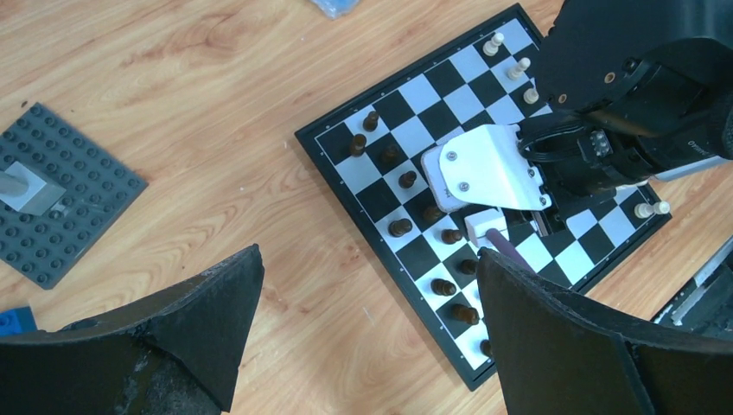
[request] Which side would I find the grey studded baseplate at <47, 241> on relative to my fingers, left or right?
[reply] left
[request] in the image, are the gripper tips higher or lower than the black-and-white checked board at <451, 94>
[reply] lower
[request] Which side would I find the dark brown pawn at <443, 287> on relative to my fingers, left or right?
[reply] right
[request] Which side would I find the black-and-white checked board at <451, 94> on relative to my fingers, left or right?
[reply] right
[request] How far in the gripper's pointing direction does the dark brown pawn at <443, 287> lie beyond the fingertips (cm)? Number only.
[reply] 9.0
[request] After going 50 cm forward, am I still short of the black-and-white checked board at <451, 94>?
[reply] nope
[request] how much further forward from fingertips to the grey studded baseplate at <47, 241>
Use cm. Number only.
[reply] 11.0
